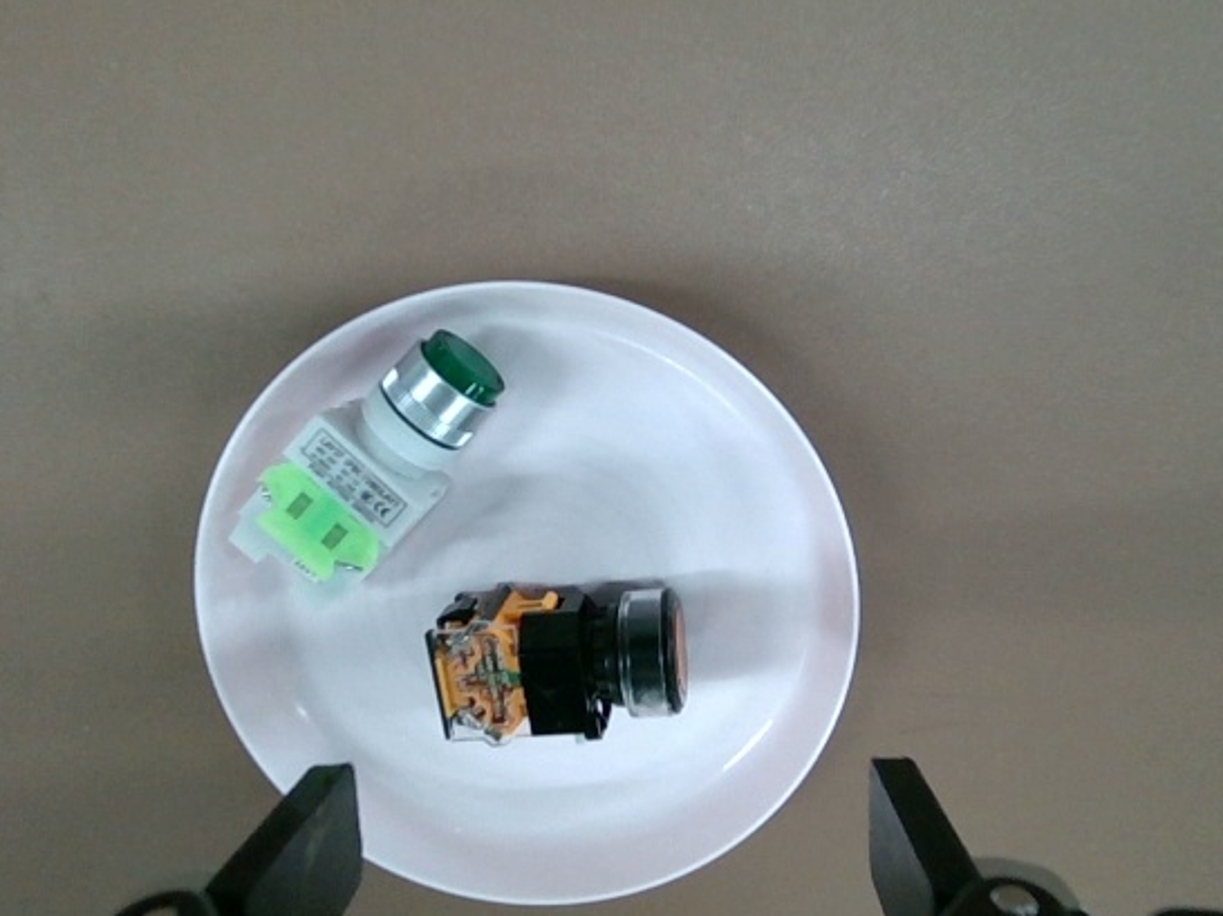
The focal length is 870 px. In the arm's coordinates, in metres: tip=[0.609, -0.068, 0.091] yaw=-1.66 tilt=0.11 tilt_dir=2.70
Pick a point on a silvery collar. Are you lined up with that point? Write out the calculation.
Silvery collar: at (435, 397)
Going straight down, the gripper lands at: (636, 630)
Gap right in the image ≈ -0.050 m
Gap up in the image ≈ 0.063 m
Image right, in the arm's axes = (cos(yaw), sin(yaw)) = (cos(-1.66), sin(-1.66)) = (-0.089, -0.996)
Image up, in the arm's axes = (-sin(yaw), cos(yaw)) = (0.996, -0.089)
Move = gap right * image right + gap up * image up = -0.050 * (-0.089, -0.996) + 0.063 * (0.996, -0.089) = (0.067, 0.044) m
Target = tip + move = (0.609, -0.068) + (0.067, 0.044) = (0.676, -0.024) m
Distance to move = sqrt(0.067^2 + 0.044^2) = 0.080 m
Lined up (within 0.02 m)? 0.080 >= 0.02, so no
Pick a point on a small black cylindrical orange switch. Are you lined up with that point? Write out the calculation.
Small black cylindrical orange switch: at (549, 670)
Going straight down, the gripper lands at: (636, 630)
Gap right in the image ≈ -0.023 m
Gap up in the image ≈ -0.010 m
Image right, in the arm's axes = (cos(yaw), sin(yaw)) = (cos(-1.66), sin(-1.66)) = (-0.089, -0.996)
Image up, in the arm's axes = (-sin(yaw), cos(yaw)) = (0.996, -0.089)
Move = gap right * image right + gap up * image up = -0.023 * (-0.089, -0.996) + (-0.010) * (0.996, -0.089) = (-0.008, 0.024) m
Target = tip + move = (0.609, -0.068) + (-0.008, 0.024) = (0.601, -0.044) m
Distance to move = sqrt((-0.008)^2 + 0.024^2) = 0.025 m
Lined up (within 0.02 m)? 0.025 >= 0.02, so no
